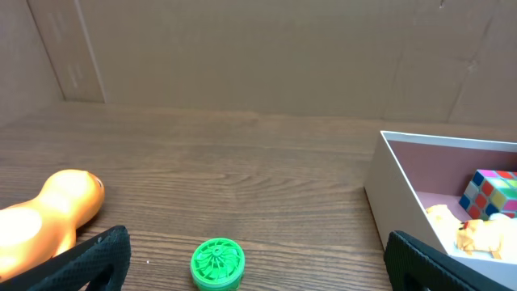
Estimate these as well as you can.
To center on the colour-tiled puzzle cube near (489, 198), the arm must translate right.
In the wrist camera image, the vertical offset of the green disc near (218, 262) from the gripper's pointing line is 131 mm down.
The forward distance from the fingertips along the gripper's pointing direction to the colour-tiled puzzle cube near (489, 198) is 169 mm.
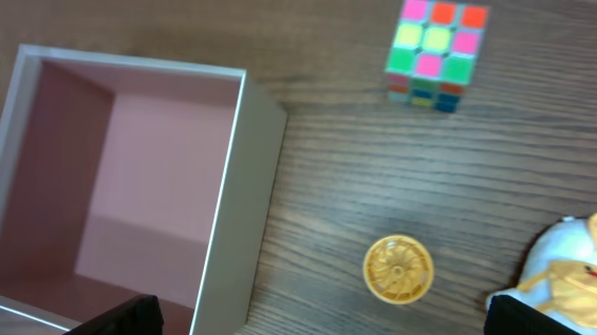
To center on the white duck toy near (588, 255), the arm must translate right.
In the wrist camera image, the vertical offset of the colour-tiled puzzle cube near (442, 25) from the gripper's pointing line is 76 mm up.
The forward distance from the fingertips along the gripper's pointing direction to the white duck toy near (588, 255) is 105 mm.
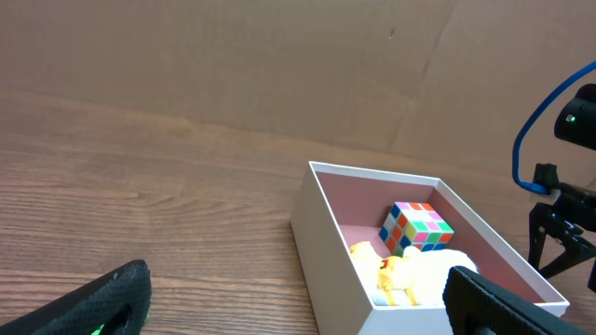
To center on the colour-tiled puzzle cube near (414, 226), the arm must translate right.
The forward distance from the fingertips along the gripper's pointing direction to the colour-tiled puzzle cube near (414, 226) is 211 mm.
